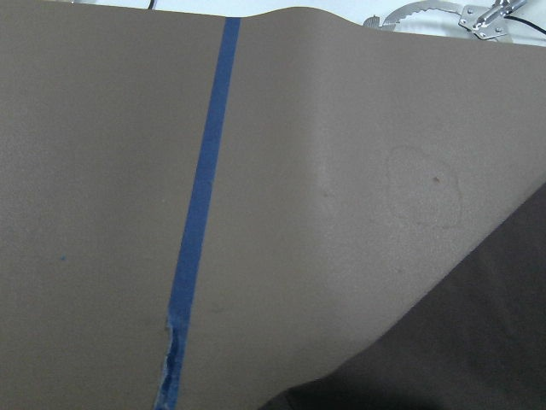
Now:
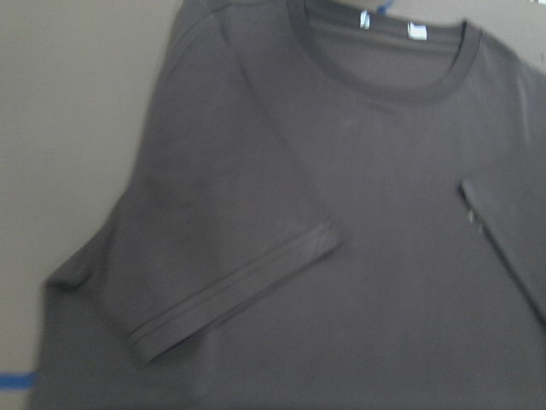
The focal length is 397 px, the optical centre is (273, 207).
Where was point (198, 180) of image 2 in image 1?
out of view
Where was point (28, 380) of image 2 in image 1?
out of view
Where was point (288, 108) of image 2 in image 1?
out of view
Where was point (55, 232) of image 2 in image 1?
out of view
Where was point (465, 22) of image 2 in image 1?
out of view
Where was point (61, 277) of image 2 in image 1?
out of view
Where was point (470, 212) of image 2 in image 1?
out of view
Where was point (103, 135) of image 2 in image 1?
out of view
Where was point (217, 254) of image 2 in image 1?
out of view
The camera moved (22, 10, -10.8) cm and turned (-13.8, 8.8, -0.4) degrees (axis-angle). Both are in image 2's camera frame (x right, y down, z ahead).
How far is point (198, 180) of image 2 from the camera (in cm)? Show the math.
Same point in image 1: out of view, so can't triangulate
Estimated depth ≈ 30.4 cm
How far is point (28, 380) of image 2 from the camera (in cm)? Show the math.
Same point in image 1: out of view, so can't triangulate
Estimated depth ≈ 24.8 cm
